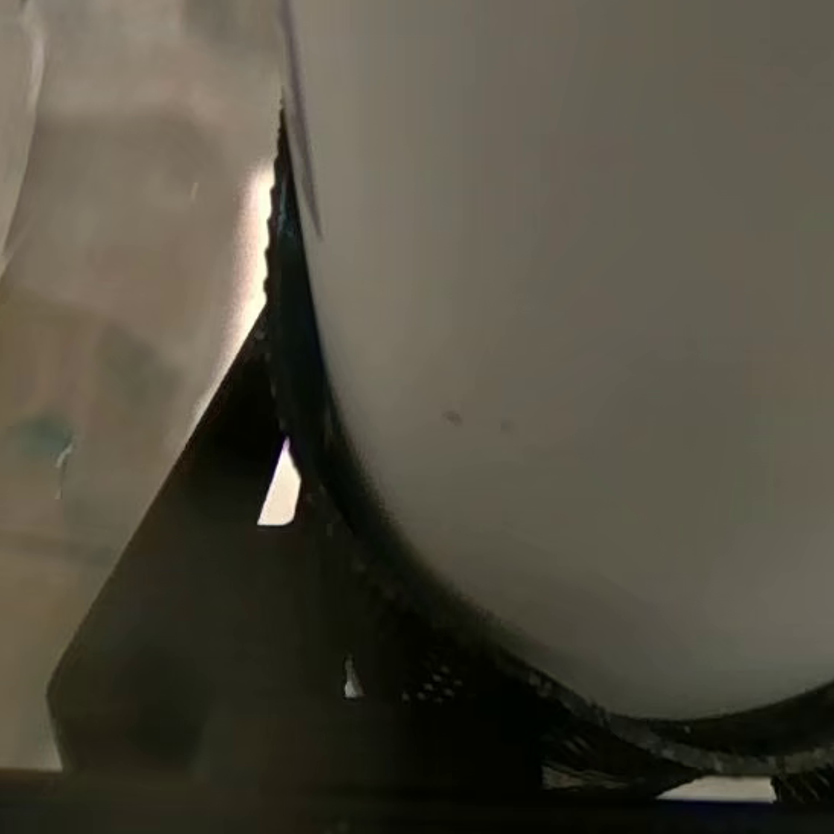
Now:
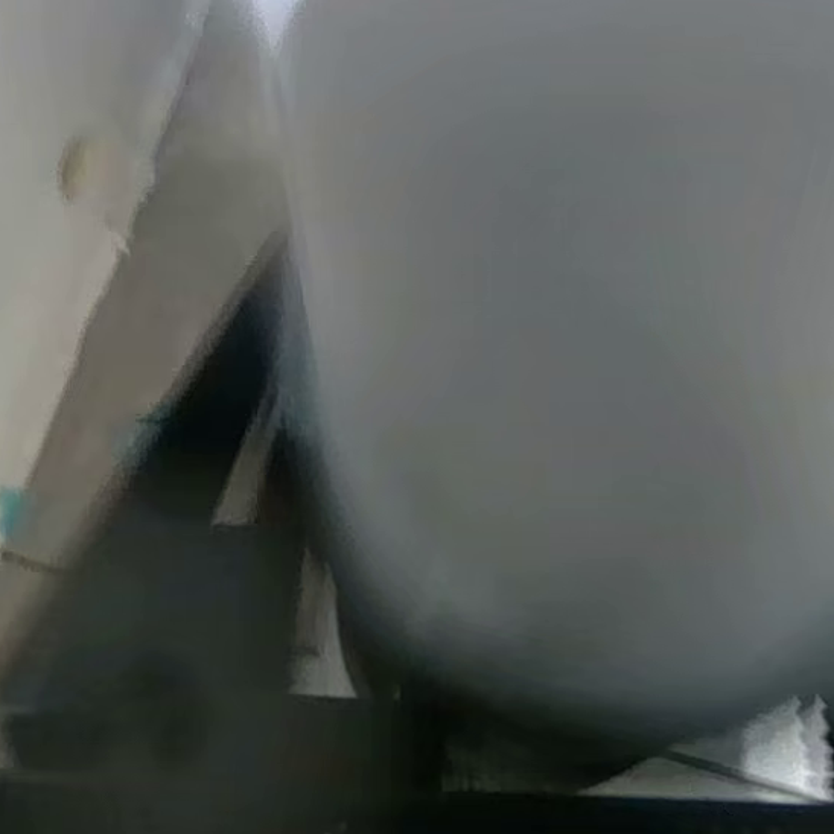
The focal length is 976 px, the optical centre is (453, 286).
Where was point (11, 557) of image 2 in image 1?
out of view
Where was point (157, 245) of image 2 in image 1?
[12, 309]
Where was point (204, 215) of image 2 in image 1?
[44, 285]
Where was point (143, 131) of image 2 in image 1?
out of view
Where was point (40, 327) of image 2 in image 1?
out of view
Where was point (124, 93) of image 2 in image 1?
out of view
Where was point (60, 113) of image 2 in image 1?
out of view
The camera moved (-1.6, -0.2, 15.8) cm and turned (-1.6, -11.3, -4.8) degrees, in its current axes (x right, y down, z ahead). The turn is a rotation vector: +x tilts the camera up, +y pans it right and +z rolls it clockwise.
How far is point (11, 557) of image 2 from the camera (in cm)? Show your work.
In image 1: out of view, so can't triangulate
Estimated depth ≈ 25.5 cm
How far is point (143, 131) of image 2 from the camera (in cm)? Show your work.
In image 1: out of view, so can't triangulate
Estimated depth ≈ 30.2 cm
